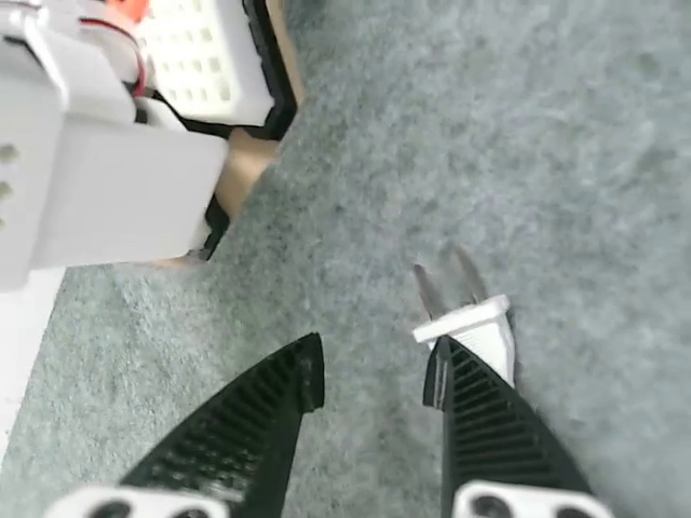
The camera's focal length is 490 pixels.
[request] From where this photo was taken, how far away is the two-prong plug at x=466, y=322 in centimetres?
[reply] 12.6 cm.
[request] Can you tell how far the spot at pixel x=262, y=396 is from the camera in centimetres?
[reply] 10.2 cm.
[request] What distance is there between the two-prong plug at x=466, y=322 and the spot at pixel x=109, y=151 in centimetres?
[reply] 10.3 cm.
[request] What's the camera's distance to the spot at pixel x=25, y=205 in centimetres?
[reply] 11.4 cm.
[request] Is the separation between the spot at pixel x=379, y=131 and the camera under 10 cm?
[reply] No.
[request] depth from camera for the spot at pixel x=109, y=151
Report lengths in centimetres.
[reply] 12.8 cm.
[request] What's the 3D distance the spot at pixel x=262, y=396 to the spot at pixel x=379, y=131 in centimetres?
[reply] 8.0 cm.
